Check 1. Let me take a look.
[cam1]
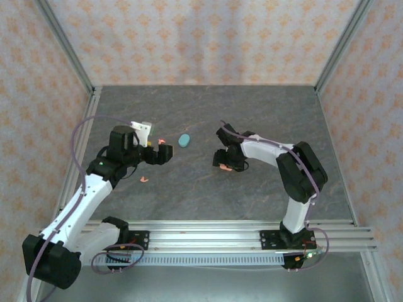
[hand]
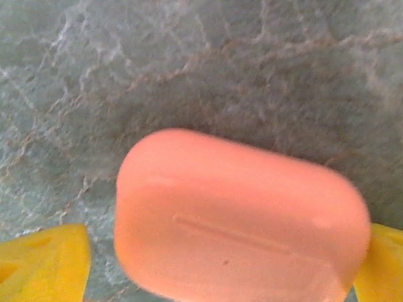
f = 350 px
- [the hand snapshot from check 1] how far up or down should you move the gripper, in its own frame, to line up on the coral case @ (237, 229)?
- 1.6 cm up
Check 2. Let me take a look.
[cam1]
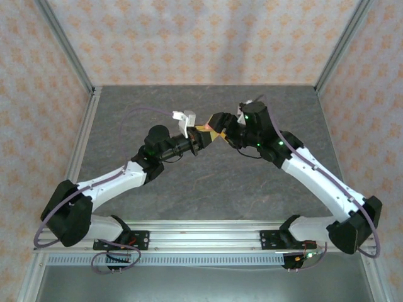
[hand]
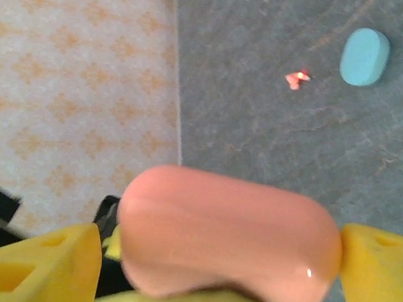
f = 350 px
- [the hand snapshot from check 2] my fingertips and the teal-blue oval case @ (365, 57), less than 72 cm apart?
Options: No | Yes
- Yes
